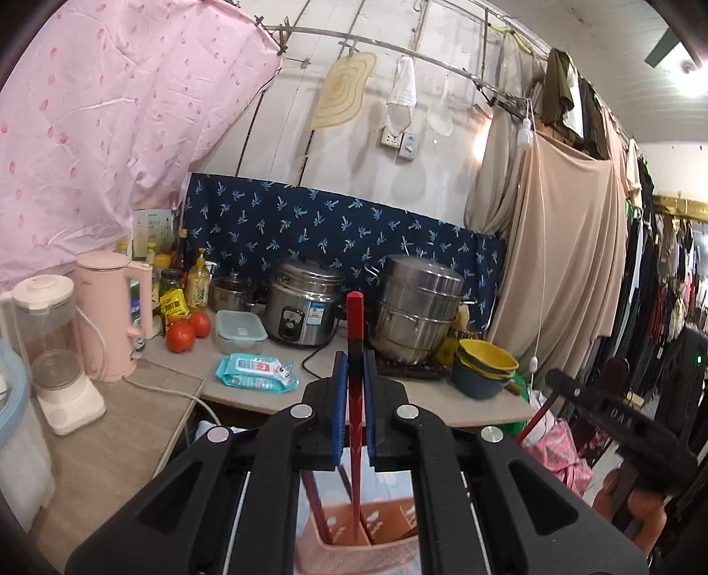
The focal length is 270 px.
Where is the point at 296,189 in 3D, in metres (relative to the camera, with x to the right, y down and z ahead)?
(-0.225, -0.375, 0.988)

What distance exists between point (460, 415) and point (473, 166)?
1.15m

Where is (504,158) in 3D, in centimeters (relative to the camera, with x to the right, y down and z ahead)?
(70.7, -60.8, 104.6)

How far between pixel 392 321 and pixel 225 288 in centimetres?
60.3

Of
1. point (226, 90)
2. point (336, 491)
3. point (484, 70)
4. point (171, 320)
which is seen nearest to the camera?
point (336, 491)

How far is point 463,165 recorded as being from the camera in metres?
1.19

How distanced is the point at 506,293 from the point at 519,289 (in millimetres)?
71

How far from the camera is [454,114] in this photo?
1.11 m

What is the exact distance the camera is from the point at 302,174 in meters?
1.08

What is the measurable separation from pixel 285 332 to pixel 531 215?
1.14 m

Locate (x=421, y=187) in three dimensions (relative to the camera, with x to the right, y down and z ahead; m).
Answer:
(0.308, -0.460, 1.180)

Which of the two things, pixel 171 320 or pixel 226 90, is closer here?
pixel 171 320

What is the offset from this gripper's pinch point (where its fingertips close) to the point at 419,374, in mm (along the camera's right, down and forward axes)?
(209, 249, 698)

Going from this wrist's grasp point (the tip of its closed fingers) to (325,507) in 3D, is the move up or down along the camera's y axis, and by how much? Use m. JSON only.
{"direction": "down", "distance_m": 0.213}

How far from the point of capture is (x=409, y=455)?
65 millimetres

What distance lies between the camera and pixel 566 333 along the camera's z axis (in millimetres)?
1072

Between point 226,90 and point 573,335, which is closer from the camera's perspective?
point 226,90

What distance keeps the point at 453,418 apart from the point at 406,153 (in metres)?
1.06

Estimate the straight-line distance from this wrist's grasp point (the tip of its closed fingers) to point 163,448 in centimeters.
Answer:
41.6

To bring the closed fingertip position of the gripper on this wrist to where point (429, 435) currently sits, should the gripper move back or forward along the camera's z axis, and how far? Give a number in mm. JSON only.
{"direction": "back", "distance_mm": 65}

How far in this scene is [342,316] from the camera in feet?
3.98

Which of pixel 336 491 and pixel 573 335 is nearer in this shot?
pixel 336 491

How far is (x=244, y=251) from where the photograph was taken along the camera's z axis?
1.05 metres

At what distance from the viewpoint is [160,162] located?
0.66 metres

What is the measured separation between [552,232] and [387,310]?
926 millimetres

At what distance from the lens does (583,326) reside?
101.5 centimetres

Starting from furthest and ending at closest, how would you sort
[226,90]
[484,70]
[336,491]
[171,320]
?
[484,70], [226,90], [171,320], [336,491]
